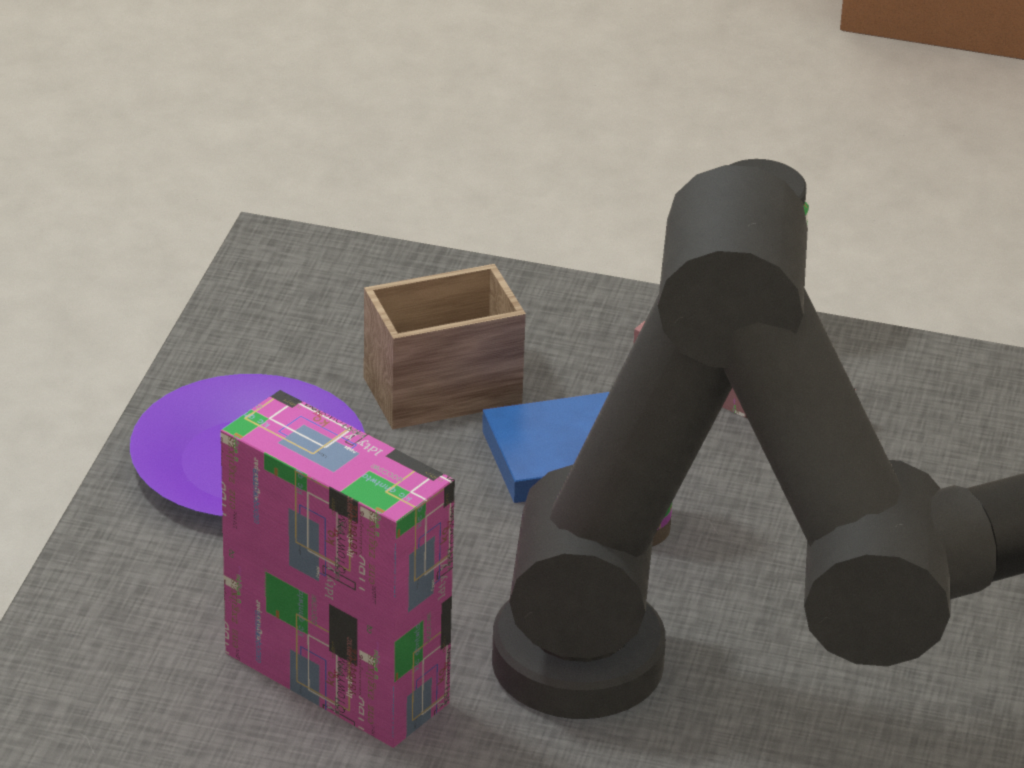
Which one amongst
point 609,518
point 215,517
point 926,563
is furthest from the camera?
point 215,517

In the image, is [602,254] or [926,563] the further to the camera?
[602,254]

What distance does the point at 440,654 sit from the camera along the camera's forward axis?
2.66 m

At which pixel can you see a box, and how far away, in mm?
[337, 566], 2599 mm

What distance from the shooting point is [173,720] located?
267.4cm

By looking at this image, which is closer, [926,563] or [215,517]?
[926,563]

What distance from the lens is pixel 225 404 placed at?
116.60 inches

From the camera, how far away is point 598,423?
2593 mm

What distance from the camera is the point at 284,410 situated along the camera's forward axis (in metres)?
2.63

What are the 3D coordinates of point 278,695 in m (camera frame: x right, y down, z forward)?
(-0.169, 0.225, 2.699)

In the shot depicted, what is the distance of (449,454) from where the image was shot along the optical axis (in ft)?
9.63

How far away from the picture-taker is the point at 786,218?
8.202 ft

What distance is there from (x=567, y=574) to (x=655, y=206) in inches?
81.43

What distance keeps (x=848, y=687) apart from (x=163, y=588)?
515mm

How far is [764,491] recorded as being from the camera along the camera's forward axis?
2.91 m

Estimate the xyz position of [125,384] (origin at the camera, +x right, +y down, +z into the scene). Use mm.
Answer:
(-447, 1, 4320)

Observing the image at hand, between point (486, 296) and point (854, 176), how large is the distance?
1.79 m

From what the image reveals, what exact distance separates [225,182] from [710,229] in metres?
2.26
